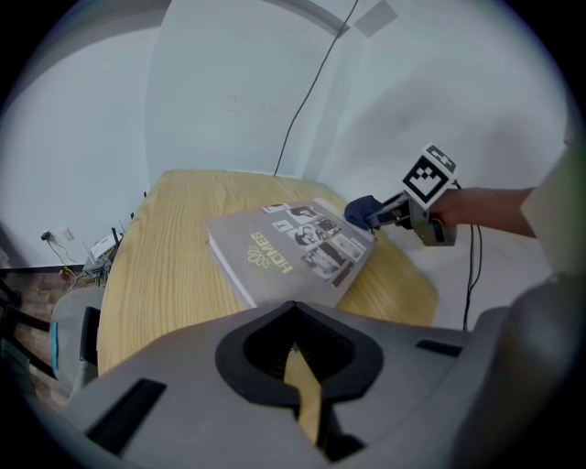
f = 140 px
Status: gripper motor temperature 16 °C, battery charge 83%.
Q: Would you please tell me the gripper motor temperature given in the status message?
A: The gripper motor temperature is 16 °C.
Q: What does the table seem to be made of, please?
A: Light-coloured wood
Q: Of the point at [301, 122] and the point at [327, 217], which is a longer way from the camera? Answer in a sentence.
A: The point at [301, 122], it's more distant.
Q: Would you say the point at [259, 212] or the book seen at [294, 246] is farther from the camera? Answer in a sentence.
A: The point at [259, 212] is further away.
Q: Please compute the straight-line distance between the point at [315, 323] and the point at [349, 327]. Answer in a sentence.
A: It comes to 21 millimetres.
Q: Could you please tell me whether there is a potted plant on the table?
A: No, there isn't.
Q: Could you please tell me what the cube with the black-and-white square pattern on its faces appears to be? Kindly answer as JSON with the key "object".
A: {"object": "fiducial marker cube"}
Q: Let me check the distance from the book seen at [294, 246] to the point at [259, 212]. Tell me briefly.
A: About 78 millimetres.
